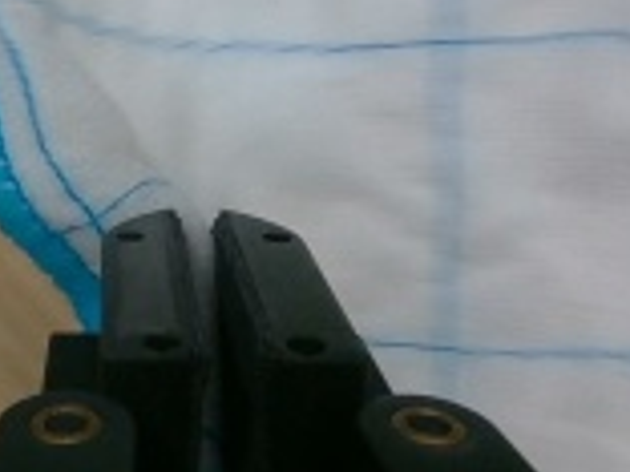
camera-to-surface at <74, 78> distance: 0.148 m
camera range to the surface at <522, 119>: 0.167 m
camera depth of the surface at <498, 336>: 0.134 m
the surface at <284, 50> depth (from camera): 0.165 m
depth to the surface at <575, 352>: 0.133 m
